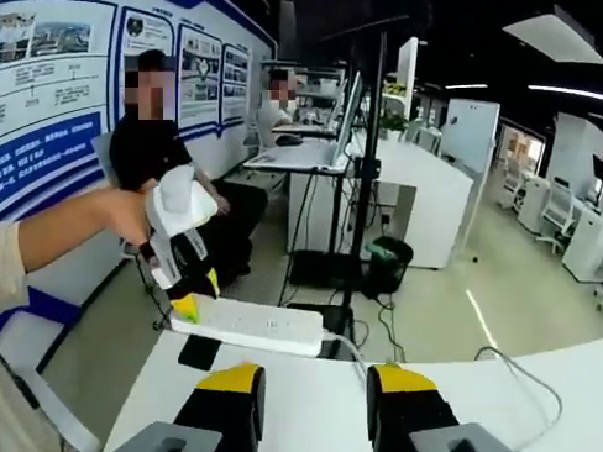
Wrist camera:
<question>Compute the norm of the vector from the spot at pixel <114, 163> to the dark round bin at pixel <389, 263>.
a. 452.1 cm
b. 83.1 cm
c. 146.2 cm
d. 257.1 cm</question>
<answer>c</answer>
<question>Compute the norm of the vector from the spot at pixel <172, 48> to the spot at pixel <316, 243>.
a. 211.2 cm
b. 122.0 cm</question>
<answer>a</answer>
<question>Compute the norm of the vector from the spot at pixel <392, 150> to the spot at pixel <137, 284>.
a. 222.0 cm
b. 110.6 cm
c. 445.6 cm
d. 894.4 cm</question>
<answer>a</answer>
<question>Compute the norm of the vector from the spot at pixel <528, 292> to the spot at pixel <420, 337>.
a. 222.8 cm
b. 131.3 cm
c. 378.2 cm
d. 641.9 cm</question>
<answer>b</answer>
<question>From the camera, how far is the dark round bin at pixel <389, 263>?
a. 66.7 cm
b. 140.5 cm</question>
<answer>b</answer>
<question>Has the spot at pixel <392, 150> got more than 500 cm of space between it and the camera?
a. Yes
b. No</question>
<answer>b</answer>
